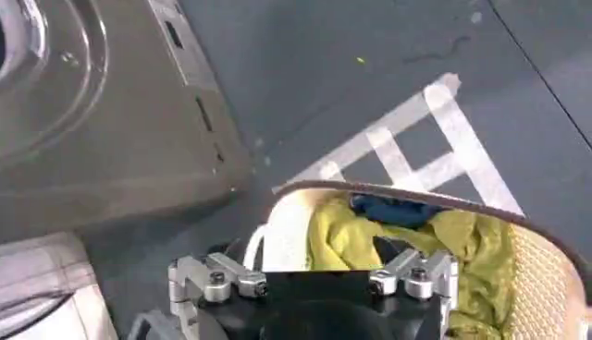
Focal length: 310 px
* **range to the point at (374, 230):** 23.0 inches.
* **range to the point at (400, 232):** 22.8 inches.
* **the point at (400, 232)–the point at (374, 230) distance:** 2.0 inches.
